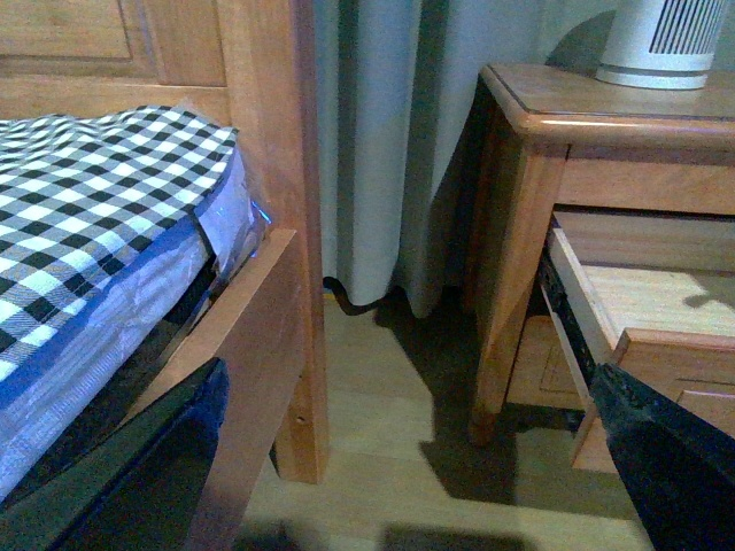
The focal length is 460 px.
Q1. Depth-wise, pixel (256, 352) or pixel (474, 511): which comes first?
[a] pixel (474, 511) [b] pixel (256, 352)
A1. [b] pixel (256, 352)

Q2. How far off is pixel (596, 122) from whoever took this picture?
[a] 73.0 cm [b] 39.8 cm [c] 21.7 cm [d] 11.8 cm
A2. [b] 39.8 cm

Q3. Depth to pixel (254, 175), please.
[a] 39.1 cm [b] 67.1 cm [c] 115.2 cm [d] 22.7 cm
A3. [a] 39.1 cm

